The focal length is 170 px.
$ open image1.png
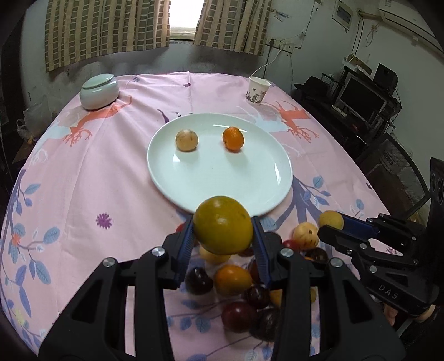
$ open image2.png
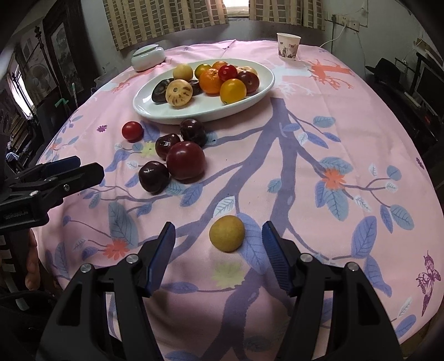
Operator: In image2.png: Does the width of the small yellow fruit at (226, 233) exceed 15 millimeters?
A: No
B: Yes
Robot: B: Yes
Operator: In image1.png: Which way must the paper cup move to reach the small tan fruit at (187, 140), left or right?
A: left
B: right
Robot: A: left
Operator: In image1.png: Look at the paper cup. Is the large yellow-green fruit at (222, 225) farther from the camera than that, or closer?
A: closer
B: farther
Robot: A: closer
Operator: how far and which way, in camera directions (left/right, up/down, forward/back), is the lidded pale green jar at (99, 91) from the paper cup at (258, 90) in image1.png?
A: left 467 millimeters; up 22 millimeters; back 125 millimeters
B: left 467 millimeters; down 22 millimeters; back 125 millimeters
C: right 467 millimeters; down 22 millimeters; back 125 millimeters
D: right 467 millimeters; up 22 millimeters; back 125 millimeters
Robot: B: left 467 millimeters; down 22 millimeters; back 125 millimeters
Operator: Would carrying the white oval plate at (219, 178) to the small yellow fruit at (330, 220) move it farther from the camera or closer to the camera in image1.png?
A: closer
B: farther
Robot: A: closer
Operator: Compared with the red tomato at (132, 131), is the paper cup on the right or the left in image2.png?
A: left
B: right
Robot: B: right
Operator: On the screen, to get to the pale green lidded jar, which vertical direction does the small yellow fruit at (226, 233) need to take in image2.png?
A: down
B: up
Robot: B: up
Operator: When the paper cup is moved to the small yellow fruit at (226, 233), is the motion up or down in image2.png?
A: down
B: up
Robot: A: down
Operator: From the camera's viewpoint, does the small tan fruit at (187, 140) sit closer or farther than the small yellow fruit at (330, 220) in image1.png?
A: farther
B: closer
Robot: A: farther
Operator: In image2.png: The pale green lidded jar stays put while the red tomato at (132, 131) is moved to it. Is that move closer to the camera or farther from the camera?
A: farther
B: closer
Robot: A: farther
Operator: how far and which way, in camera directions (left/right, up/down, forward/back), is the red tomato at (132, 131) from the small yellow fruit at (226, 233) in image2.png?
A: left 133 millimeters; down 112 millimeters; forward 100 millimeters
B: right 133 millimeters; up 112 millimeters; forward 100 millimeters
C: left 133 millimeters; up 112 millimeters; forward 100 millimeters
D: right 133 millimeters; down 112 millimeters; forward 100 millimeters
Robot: C: left 133 millimeters; up 112 millimeters; forward 100 millimeters
